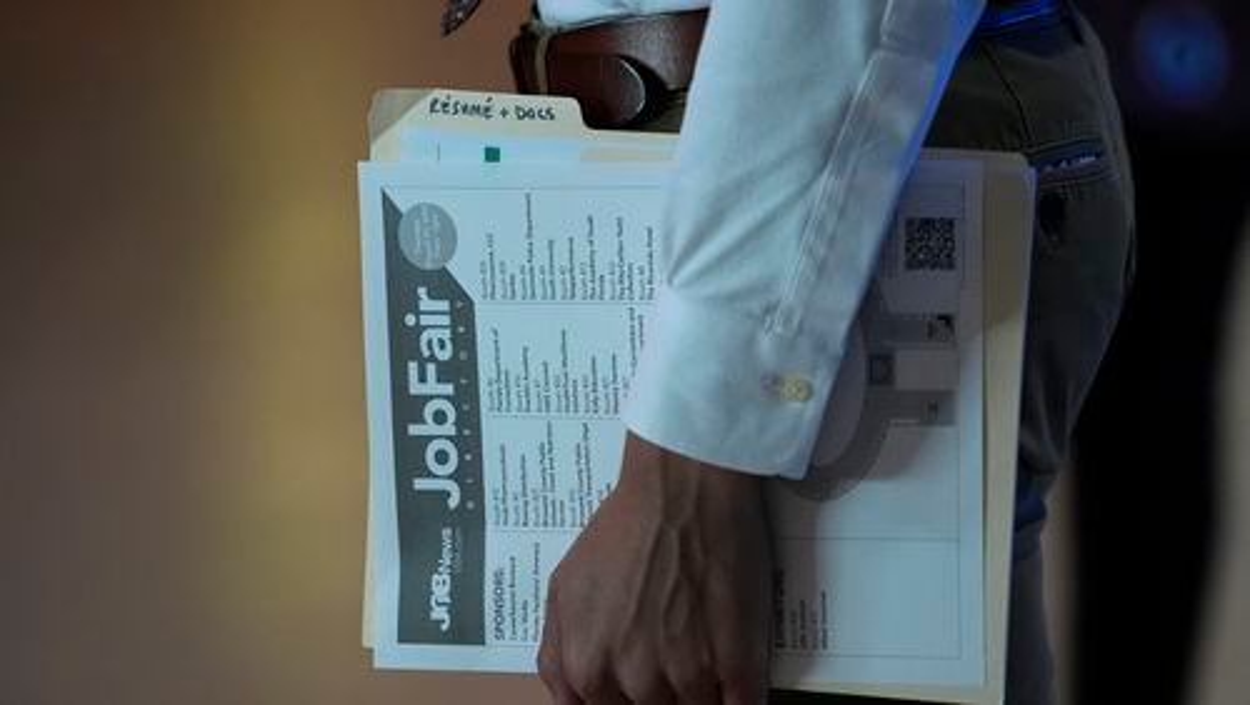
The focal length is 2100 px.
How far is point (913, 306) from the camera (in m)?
0.879
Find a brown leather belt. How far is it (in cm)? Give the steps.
Location: (613, 63)
Edge pixels: (513, 76), (696, 56)
Size in pixels = √((696 − 513)² + (76 − 56)²) = 184 px
True size ≈ 8.1 cm
Distance = focal length × true size ÷ size in pixels = 2100 × 8.1 ÷ 184 = 92.4 cm
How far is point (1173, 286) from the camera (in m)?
1.216
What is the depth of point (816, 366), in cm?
82.9
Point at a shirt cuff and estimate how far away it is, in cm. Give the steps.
Location: (728, 388)
Edge pixels: (641, 358), (821, 421)
Size in pixels = √((821 − 641)² + (421 − 358)²) = 191 px
True size ≈ 7.5 cm
Distance = focal length × true size ÷ size in pixels = 2100 × 7.5 ÷ 191 = 82.5 cm
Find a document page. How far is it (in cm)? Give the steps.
Location: (556, 391)
Edge pixels: (366, 351), (981, 491)
Size in pixels = √((981 − 366)² + (491 − 351)²) = 631 px
True size ≈ 27.8 cm
Distance = focal length × true size ÷ size in pixels = 2100 × 27.8 ÷ 631 = 92.5 cm
